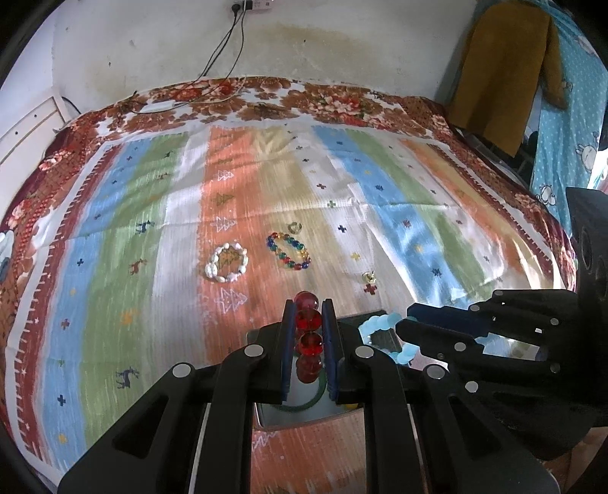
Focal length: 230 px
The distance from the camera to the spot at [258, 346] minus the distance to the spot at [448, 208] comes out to -0.429 metres.
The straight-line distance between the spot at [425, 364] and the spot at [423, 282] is 0.140 metres.
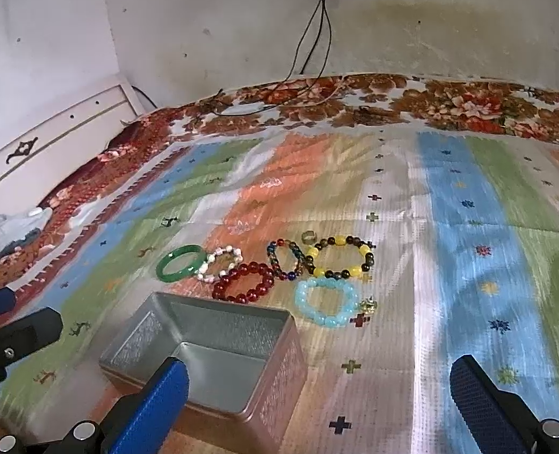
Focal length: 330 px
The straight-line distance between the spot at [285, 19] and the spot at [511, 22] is 0.763 metres.
